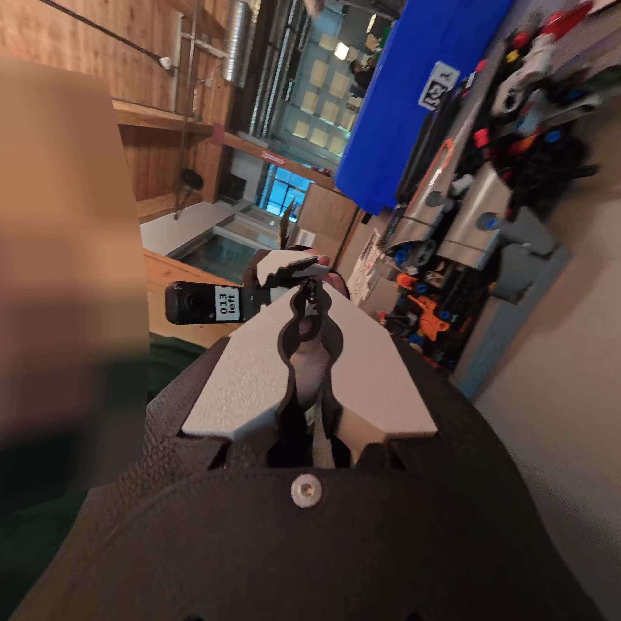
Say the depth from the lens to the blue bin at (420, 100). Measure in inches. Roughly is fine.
12 inches

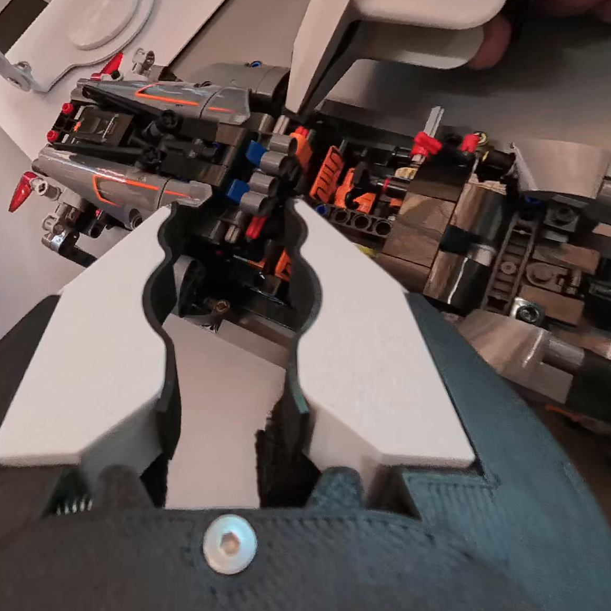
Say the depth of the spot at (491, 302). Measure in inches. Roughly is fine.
6 inches

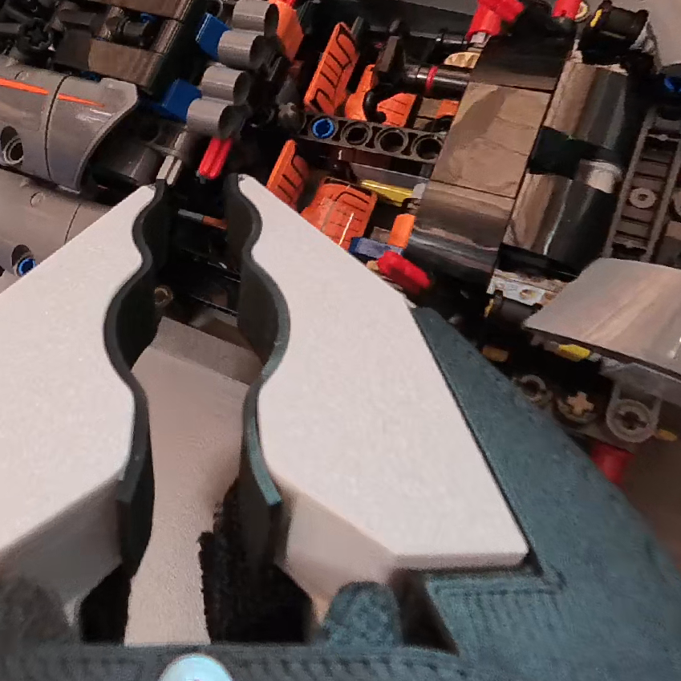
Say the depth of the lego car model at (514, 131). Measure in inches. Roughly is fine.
5 inches

